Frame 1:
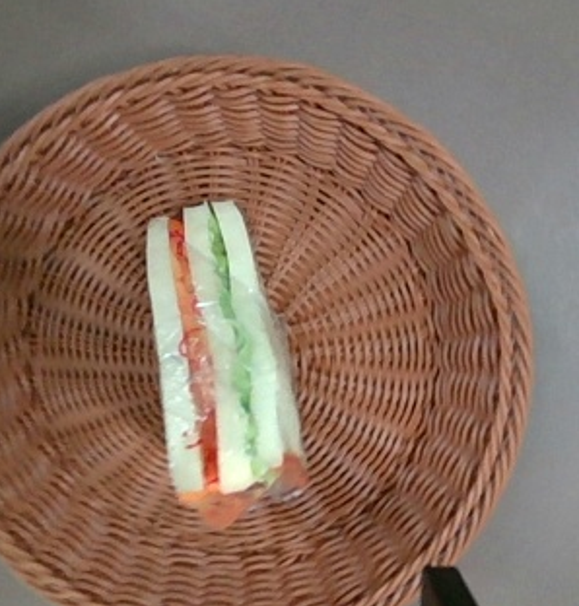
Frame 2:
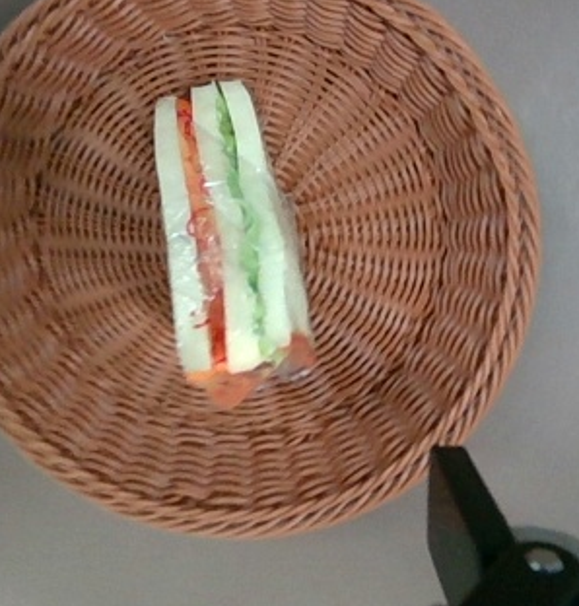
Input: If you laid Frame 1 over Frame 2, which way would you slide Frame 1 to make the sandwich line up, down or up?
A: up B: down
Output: A
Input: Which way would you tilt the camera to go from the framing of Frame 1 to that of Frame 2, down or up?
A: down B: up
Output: A
